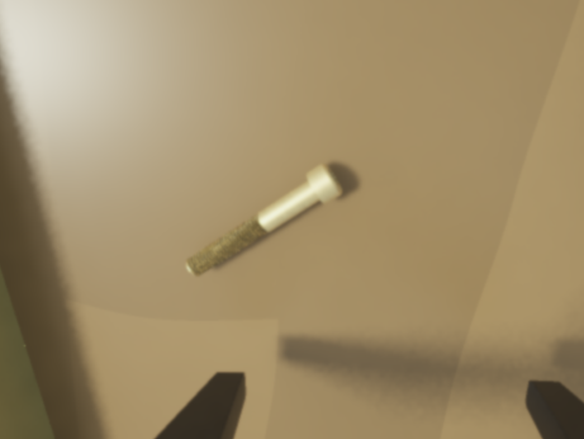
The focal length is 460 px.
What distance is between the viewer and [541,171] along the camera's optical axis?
9.8 centimetres

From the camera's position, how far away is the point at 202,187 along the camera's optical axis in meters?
0.105

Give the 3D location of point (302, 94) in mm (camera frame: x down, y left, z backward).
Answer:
(-26, -2, -97)

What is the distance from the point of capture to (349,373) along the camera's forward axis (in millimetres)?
118

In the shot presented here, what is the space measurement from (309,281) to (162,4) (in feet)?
0.218

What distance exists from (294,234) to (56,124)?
5.6 cm

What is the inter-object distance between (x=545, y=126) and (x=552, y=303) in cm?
4.4

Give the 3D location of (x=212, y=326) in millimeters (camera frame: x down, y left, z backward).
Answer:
(27, 20, -116)

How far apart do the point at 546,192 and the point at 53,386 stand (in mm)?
133

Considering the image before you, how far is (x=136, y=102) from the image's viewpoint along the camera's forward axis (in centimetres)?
10.0

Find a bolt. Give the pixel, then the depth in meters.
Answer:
(267, 220), 0.100 meters

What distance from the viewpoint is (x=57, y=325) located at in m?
0.119

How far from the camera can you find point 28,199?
109 mm

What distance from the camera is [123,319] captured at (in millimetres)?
117

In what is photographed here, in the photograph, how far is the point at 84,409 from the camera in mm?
127
